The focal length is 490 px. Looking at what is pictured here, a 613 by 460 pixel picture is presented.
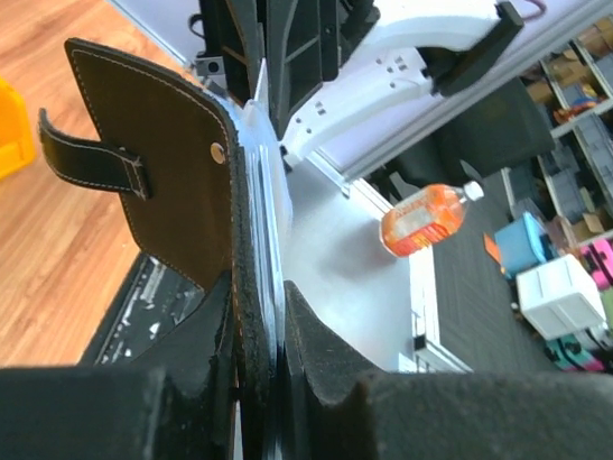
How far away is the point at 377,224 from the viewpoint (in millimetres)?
1013

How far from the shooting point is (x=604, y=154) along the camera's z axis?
4588mm

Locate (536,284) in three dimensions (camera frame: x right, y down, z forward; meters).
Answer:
(1.718, 0.407, 3.790)

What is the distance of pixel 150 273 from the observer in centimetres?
55.4

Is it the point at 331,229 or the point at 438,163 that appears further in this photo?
the point at 438,163

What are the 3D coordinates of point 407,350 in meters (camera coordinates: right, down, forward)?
(0.175, 0.212, 0.874)

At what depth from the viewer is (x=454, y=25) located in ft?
1.523

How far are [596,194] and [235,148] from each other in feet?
16.959

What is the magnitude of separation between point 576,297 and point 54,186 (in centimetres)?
375.8

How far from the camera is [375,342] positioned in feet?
2.679

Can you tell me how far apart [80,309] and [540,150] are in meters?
2.441

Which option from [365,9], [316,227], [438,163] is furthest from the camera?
[438,163]

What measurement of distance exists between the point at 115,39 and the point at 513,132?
227.8 cm

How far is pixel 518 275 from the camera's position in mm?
3997

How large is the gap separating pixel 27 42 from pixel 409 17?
466 mm

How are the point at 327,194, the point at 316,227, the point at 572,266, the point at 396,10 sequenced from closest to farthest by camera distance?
the point at 396,10 < the point at 316,227 < the point at 327,194 < the point at 572,266

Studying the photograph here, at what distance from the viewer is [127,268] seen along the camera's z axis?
532mm

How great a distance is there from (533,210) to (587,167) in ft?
2.077

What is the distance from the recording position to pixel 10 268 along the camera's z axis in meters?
0.438

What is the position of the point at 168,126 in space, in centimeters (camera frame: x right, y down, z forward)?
(-4.2, -3.2, 14.5)

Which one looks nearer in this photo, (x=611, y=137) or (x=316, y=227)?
(x=316, y=227)

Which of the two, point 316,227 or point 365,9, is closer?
point 365,9

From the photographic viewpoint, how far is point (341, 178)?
0.990m
